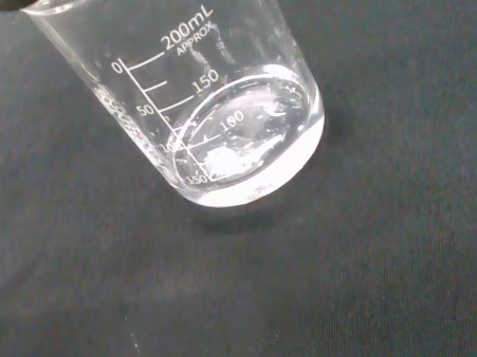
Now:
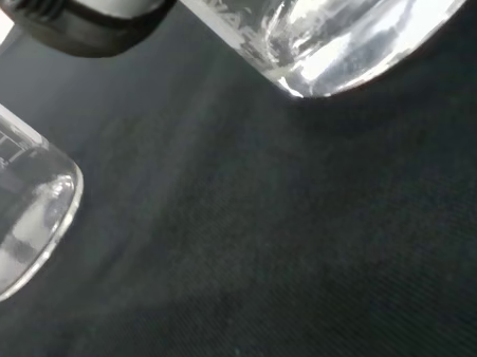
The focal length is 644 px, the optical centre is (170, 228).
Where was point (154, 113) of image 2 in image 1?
[38, 164]
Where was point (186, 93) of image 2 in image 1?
[65, 154]
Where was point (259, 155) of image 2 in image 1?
[132, 216]
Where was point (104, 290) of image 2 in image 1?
[21, 297]
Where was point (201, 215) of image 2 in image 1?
[95, 251]
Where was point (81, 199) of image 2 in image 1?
out of view
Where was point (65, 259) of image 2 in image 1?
out of view
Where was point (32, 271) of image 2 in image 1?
out of view
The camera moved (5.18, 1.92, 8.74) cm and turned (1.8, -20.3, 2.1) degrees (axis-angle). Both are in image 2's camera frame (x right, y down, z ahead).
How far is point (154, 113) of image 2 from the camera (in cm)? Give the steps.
Same point in image 1: (38, 164)
Lens distortion: small
With the camera's turn undone = (38, 164) rotated by (-1.8, 20.3, -2.1) degrees = (267, 186)
Disparity in x = 267 − 154 = 113 px
Pixels from centre = 267 − 170 = 97 px
Depth = (focal length × move right − pixels from centre × move ahead) / disparity = (644 × 5.18 − 97 × 8.74) / 113 = (3335.92 − 847.78) / 113 = 2488.14 / 113 = 22.0 cm
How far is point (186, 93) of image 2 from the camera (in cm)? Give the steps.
Same point in image 1: (65, 154)
Lens distortion: small
With the camera's turn undone = (65, 154) rotated by (-1.8, 20.3, -2.1) degrees = (293, 174)
Disparity in x = 293 − 186 = 107 px
Pixels from centre = 293 − 170 = 123 px
Depth = (focal length × move right − pixels from centre × move ahead) / disparity = (644 × 5.18 − 123 × 8.74) / 107 = (3335.92 − 1075.02) / 107 = 2260.9 / 107 = 21.1 cm
